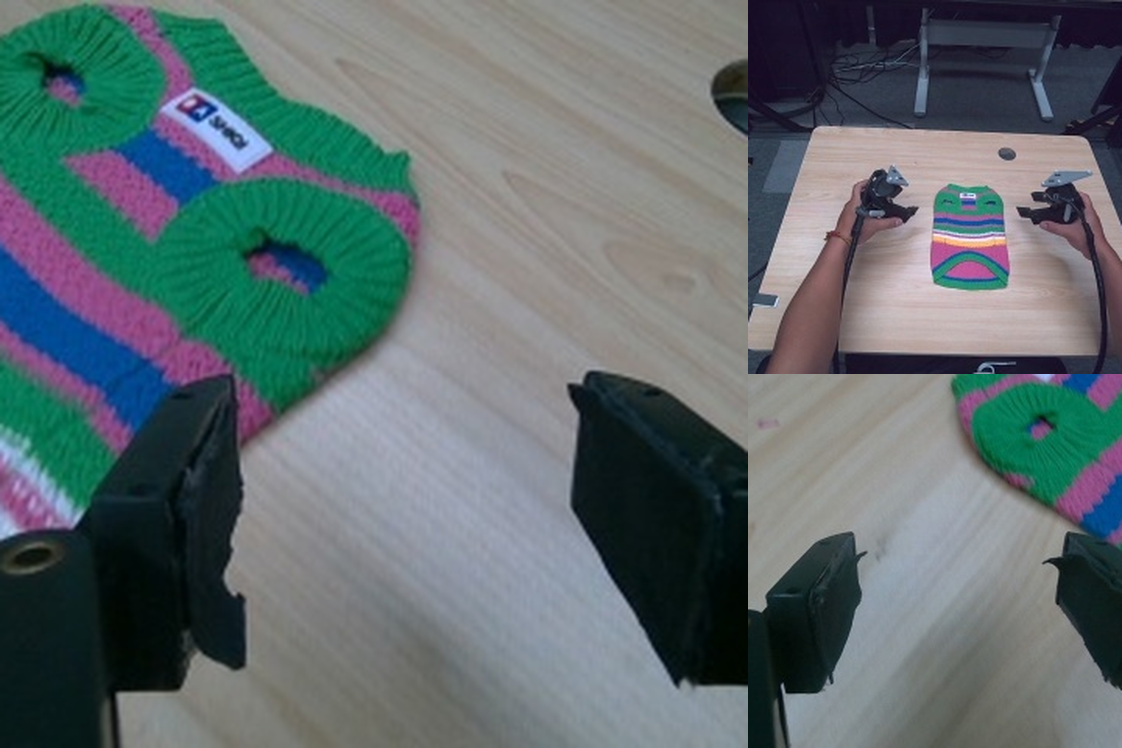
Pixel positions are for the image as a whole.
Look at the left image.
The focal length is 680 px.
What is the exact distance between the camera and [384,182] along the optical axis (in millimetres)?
208

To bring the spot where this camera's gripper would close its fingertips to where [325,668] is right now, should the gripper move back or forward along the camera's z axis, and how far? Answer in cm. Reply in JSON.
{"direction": "forward", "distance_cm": 3.3}

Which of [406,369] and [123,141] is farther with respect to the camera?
[123,141]

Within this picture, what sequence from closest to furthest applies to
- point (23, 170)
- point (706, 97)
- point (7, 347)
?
point (7, 347) → point (23, 170) → point (706, 97)

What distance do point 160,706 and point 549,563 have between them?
9.2 cm

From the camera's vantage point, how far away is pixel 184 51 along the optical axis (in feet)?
0.742

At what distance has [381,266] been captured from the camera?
191 mm

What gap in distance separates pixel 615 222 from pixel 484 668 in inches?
5.46

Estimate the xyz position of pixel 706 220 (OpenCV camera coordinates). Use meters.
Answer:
(0.105, -0.049, 0.216)

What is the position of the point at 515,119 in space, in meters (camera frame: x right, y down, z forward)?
(0.048, -0.087, 0.233)

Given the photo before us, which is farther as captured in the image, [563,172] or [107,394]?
[563,172]

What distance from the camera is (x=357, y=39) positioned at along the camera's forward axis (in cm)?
24.9

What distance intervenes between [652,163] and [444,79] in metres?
0.077

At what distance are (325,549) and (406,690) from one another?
3.5 centimetres

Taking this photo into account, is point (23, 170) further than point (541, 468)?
Yes

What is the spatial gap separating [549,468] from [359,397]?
5.1cm

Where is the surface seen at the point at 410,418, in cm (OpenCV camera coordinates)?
(0.9, 1.2, 17.5)

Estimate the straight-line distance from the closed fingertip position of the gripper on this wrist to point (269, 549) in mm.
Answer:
63

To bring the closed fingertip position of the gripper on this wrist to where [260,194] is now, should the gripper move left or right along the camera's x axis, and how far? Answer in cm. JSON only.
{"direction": "left", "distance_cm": 3.8}

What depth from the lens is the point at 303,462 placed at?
6.59 inches

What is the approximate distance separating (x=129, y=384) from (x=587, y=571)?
0.390 ft

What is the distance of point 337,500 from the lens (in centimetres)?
16.3

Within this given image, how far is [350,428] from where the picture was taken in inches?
6.80

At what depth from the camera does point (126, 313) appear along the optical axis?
17.6 cm

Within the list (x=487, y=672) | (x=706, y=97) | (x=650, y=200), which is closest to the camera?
(x=487, y=672)

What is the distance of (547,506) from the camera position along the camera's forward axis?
16.6 cm

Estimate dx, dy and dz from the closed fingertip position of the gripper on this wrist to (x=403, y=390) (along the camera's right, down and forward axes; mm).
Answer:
(3, -2, 67)
